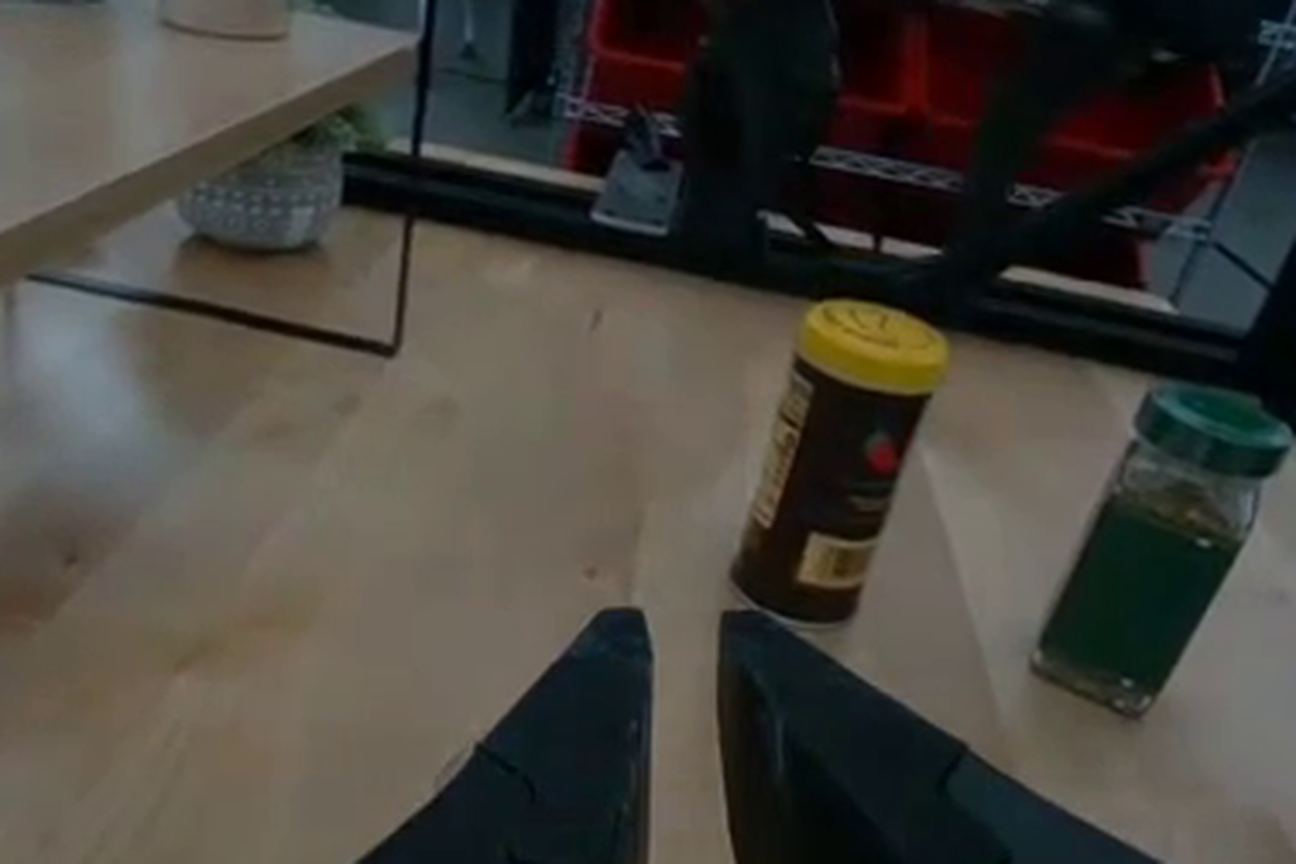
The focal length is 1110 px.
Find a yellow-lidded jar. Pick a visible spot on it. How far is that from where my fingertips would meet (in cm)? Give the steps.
Where the fingertips would meet: pixel (686, 664), depth: about 11.0 cm
Yellow-lidded jar: pixel (869, 368), depth: about 35.0 cm
Ahead = object depth - fingertip depth = 35.0 - 11.0 = 24.0 cm
Right of the fingertips: about 8.0 cm
Down from the fingertips: about -5.1 cm
Total distance = sqrt(ahead^2 + right^2 + down^2) = sqrt(24.0^2 + 8.0^2 + (-5.1)^2) = 25.8 cm
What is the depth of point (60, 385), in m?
0.45
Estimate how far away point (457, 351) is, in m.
0.54
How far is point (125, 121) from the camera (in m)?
0.29
